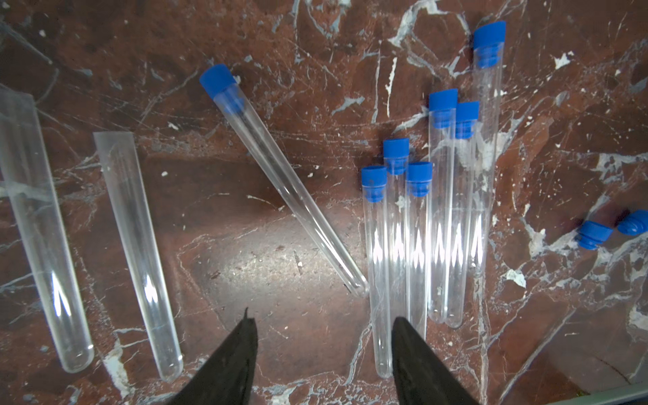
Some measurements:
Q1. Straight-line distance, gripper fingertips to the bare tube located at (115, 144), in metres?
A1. ~0.136 m

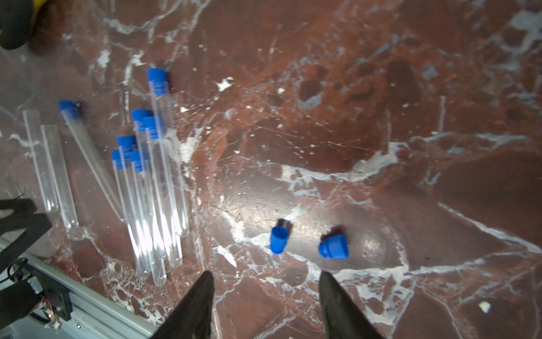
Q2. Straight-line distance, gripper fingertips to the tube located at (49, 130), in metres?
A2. ~0.377 m

